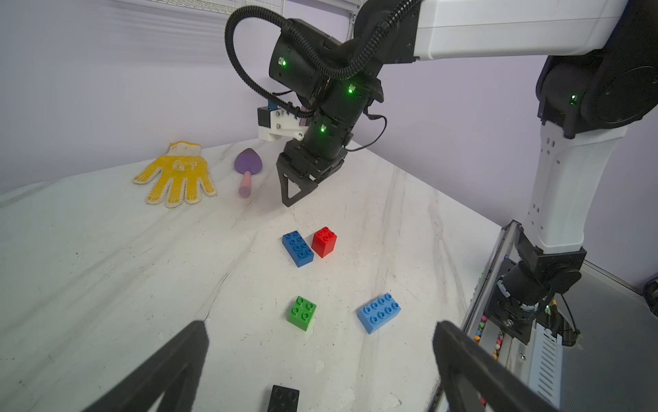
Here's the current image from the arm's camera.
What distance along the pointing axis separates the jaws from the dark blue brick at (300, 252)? 27.5 centimeters
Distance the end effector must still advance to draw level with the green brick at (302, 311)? 17.4 centimeters
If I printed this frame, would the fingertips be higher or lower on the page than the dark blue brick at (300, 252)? Lower
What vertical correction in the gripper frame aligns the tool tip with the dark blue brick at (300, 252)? Down 17.7 centimeters
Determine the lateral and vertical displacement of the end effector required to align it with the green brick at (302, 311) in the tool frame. Left 3.2 centimeters, then down 19.9 centimeters
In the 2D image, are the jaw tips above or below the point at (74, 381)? Above
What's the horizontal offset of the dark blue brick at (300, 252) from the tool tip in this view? Left 4.4 centimeters
